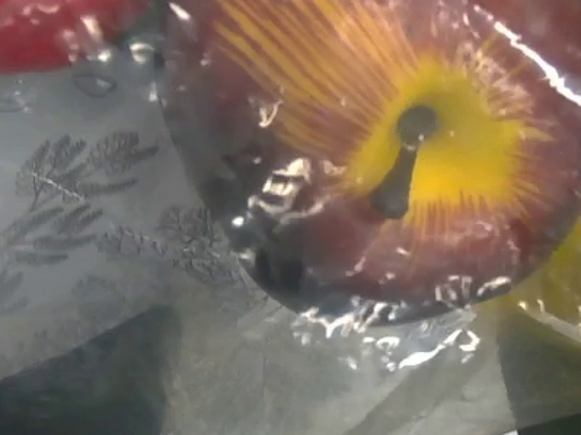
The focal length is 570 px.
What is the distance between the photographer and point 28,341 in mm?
163

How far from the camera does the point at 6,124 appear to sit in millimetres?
137

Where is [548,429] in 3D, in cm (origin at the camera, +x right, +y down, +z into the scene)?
(5.2, 4.3, 10.8)

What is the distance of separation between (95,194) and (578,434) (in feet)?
0.401

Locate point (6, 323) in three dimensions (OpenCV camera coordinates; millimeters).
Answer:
(-76, 29, 159)

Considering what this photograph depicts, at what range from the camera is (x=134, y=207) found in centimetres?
15.4

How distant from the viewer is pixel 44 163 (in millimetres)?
143

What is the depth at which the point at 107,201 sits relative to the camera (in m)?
0.151

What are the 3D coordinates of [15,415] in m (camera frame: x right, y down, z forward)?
(-0.039, 0.028, 0.082)

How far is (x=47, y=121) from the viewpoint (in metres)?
0.139

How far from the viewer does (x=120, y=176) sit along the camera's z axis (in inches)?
5.88

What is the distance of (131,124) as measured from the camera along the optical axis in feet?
0.473

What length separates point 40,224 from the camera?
14.9 cm
